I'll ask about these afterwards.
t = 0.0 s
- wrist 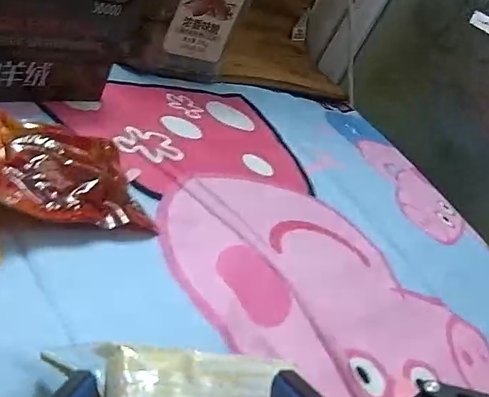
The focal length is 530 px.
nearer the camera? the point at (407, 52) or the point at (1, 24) The point at (1, 24)
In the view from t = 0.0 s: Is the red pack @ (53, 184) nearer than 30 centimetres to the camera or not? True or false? True
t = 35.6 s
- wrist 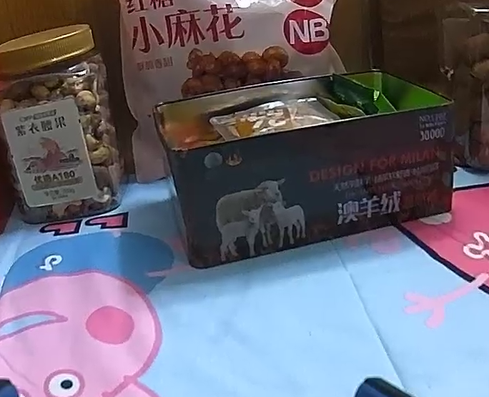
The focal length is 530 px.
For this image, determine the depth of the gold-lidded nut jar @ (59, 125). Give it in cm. 40.3 centimetres
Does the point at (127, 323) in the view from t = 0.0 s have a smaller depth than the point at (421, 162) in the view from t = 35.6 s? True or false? True
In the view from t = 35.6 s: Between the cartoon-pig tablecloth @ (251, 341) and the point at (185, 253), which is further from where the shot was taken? The point at (185, 253)
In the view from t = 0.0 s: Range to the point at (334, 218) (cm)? 35.9 centimetres
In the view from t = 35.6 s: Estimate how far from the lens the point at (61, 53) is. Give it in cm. 39.4 centimetres
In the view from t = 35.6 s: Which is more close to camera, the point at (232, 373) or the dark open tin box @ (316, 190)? The point at (232, 373)
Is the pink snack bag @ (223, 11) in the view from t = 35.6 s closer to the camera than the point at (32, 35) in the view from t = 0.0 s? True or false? False
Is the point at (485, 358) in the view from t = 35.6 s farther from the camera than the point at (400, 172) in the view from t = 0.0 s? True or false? False
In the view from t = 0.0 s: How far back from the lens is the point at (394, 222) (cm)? 41.0 centimetres
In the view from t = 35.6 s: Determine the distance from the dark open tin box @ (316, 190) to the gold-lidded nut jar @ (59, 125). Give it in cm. 20.8 centimetres
